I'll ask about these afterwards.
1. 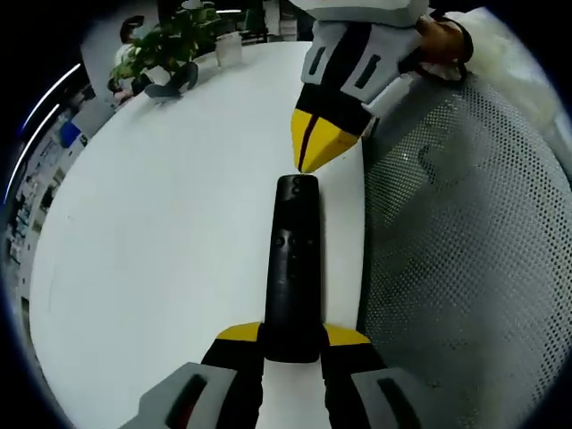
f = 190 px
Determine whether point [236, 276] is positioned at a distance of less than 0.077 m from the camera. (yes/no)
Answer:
no
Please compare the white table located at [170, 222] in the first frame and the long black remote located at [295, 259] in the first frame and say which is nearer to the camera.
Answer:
long black remote
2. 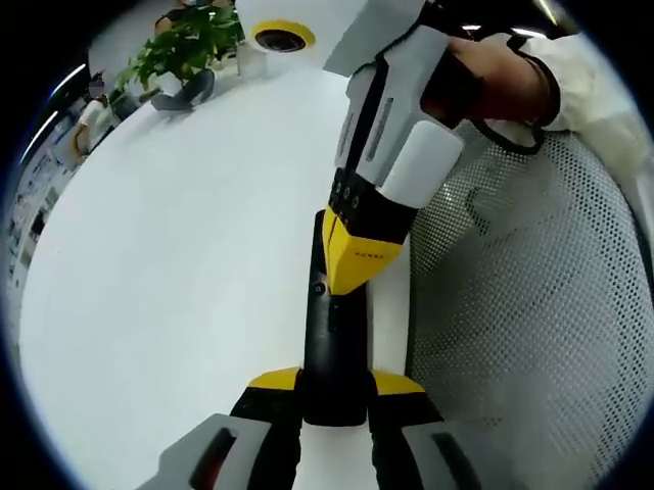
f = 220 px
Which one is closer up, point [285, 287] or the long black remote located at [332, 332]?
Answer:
long black remote located at [332, 332]
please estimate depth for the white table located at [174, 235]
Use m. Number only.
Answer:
0.164
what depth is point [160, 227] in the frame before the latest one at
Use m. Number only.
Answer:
0.165
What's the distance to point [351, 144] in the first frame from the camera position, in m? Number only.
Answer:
0.118
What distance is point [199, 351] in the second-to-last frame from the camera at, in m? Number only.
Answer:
0.113
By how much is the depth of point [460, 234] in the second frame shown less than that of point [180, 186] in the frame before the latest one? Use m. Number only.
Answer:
0.036
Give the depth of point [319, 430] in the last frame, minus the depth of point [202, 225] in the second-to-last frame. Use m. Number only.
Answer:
-0.058
